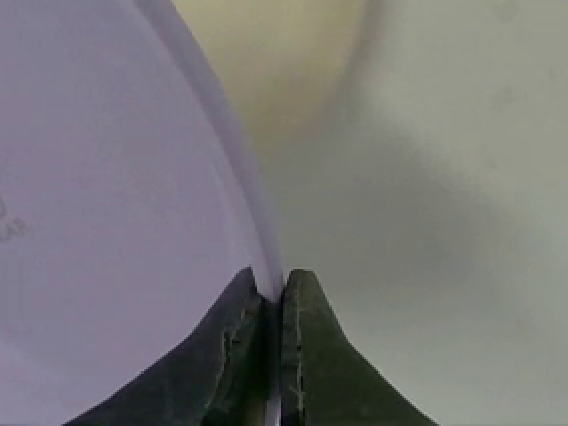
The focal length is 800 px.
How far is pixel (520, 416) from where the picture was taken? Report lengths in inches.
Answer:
14.3 inches.
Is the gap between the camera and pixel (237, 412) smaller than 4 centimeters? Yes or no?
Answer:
No.
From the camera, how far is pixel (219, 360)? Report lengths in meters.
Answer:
0.098 meters.
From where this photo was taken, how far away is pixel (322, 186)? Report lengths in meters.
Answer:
0.351 meters.
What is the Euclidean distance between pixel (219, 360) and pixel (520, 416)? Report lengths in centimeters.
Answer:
30.0 centimeters.
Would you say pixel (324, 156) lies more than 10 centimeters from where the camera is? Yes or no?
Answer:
Yes.
